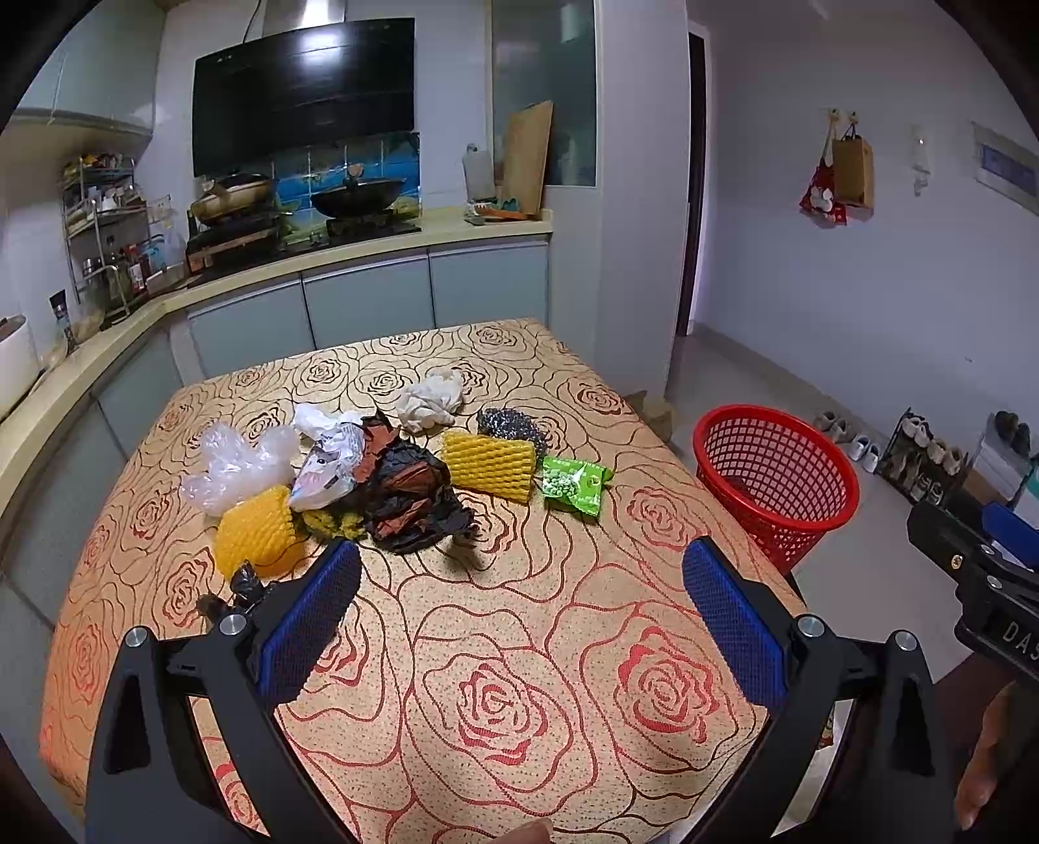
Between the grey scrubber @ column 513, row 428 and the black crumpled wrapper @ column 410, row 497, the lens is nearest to the black crumpled wrapper.
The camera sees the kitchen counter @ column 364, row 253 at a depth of 950 mm.
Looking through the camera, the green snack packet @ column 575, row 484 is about 307 mm away.
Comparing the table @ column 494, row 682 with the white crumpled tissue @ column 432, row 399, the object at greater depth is the white crumpled tissue.
